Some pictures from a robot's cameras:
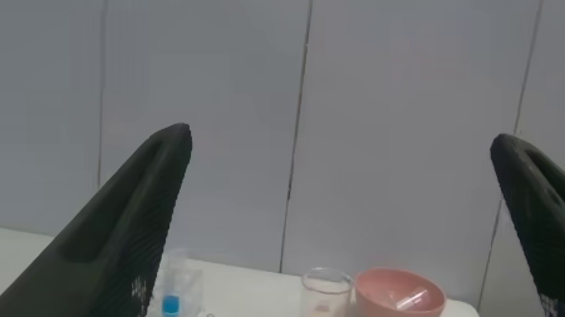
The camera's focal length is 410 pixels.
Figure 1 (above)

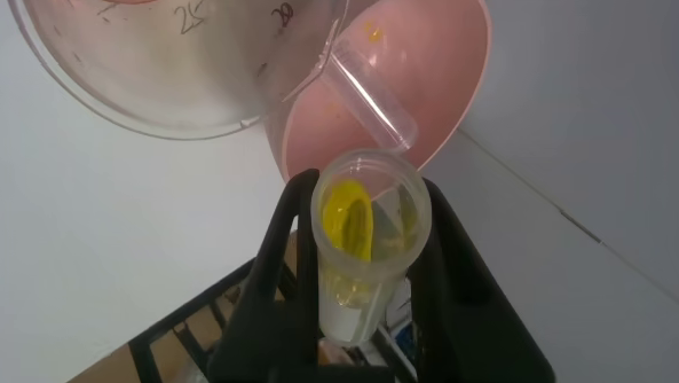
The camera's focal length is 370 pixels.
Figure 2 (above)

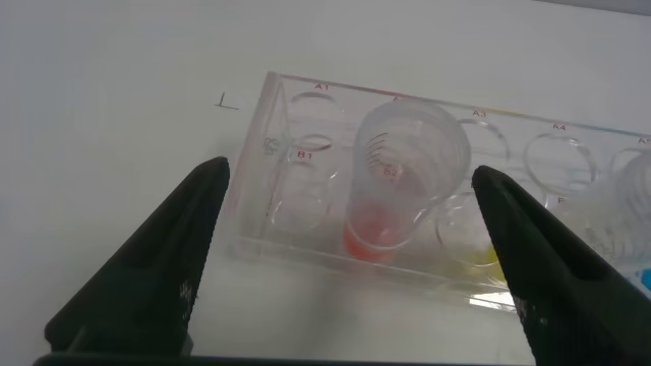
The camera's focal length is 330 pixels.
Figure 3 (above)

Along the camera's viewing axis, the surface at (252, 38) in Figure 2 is 0.22 m out.
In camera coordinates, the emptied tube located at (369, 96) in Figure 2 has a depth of 0.28 m.
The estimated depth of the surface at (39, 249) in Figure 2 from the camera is 0.22 m.
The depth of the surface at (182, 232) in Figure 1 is 0.85 m.
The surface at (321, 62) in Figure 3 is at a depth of 0.25 m.
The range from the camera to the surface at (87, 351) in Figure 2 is 0.31 m.
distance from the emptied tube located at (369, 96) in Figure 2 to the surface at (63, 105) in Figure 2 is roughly 0.19 m
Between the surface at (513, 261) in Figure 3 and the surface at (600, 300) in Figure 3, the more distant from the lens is the surface at (513, 261) in Figure 3.
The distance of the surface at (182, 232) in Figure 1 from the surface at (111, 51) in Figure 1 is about 0.38 m.
